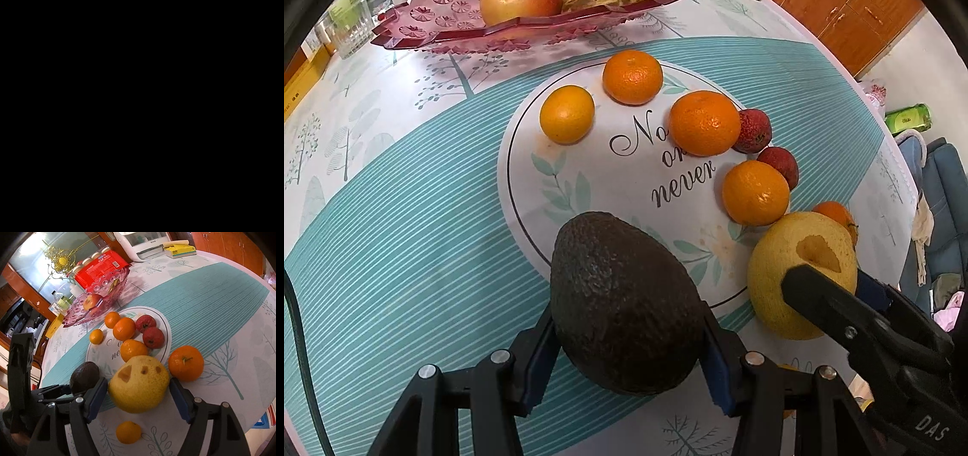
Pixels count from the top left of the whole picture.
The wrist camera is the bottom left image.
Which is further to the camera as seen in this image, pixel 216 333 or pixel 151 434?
pixel 216 333

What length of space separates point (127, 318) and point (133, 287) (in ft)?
0.640

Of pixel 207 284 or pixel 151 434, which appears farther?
pixel 207 284

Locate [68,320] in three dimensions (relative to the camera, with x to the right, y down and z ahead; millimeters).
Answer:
(-237, -101, 289)

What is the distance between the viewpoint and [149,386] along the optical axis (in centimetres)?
9.3

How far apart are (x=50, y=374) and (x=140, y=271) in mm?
591

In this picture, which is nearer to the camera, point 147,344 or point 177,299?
point 147,344

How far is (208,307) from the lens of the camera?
0.157 m

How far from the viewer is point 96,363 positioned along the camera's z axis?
0.710 feet

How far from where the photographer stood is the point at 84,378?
0.150 m

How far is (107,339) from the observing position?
0.764ft

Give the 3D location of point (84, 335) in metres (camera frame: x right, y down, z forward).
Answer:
(-0.171, -0.049, 0.299)

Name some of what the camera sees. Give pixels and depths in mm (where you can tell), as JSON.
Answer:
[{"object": "avocado", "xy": [84, 376], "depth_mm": 151}, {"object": "red package", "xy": [102, 270], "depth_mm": 413}, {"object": "tissue box", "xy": [179, 250]}, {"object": "large orange", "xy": [186, 362], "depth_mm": 103}, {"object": "yellow pear", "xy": [141, 395], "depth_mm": 91}, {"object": "small tangerine", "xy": [128, 432], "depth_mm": 100}]

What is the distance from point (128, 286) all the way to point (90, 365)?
30.3 cm

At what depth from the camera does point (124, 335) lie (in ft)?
0.583

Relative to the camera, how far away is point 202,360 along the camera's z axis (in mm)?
105

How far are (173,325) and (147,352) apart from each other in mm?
73

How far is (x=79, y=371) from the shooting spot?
0.508 ft
